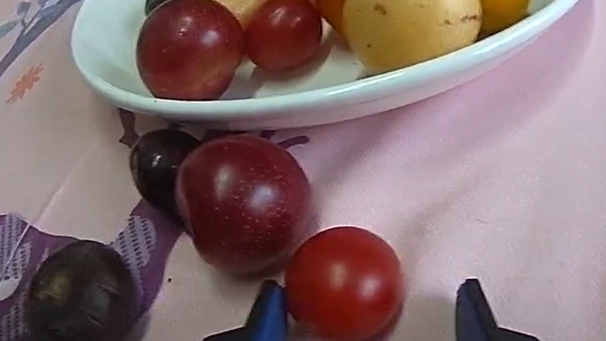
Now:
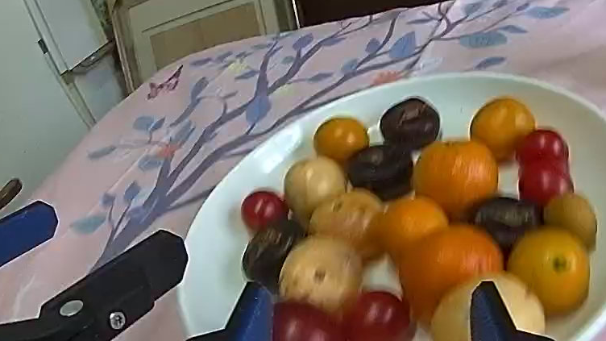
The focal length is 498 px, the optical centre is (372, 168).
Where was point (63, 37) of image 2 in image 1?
out of view
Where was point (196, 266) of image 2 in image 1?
[97, 13]
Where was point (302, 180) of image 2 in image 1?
out of view
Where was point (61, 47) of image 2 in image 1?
out of view
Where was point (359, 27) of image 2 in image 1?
out of view
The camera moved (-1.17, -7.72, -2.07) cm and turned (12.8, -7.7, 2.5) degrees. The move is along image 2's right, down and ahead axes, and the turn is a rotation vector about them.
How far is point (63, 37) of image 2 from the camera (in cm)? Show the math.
Match in image 1: out of view, so can't triangulate
Estimated depth ~ 125.2 cm
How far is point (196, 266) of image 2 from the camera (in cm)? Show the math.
Match in image 1: (97, 13)
Lens distortion: too large to triangulate
Estimated depth ~ 26.7 cm
